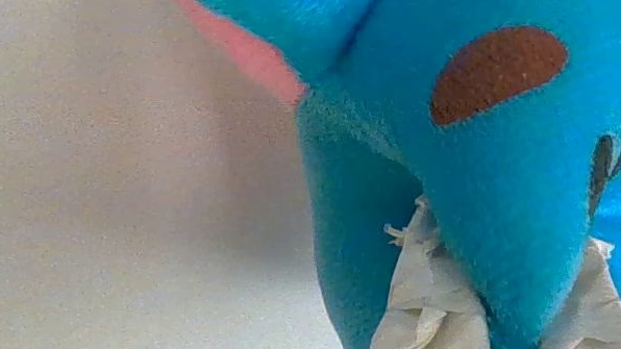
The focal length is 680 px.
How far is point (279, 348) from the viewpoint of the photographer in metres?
0.226

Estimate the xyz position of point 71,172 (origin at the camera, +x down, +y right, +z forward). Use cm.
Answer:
(0.0, -7.0, 21.7)

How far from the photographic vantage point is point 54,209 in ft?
0.694

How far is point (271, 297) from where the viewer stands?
230mm

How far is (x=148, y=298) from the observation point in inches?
8.45

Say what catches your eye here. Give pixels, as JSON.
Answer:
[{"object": "teal toy", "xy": [525, 168]}, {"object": "blue plush elephant", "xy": [490, 139]}]

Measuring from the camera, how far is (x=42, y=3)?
230mm

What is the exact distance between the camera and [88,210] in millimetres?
215

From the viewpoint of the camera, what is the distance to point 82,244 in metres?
0.212

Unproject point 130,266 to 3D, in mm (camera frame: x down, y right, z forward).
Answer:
(28, -53, 215)

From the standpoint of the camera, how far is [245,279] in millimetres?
229
